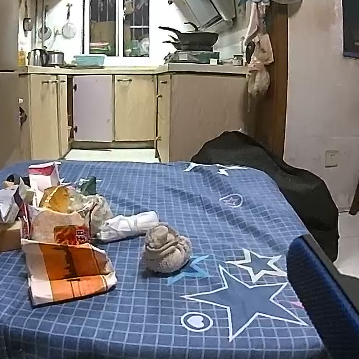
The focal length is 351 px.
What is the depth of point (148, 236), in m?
0.398
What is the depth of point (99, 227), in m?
0.433
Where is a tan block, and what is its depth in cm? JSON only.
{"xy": [1, 236], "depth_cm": 44.7}
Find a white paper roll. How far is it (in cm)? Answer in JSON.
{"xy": [127, 226], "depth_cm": 45.0}
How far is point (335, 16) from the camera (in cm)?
163.2
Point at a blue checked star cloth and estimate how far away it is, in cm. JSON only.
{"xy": [141, 340], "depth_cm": 27.8}
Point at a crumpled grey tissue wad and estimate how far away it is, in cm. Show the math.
Pixel: (167, 243)
Edges: (163, 276), (171, 226)
Apparent size = sqrt((171 - 163)**2 + (276 - 226)**2) = 51 px
Physical size ~ 5.8 cm
Depth = focal length * physical size / apparent size = 351 * 5.8 / 51 = 39.9 cm
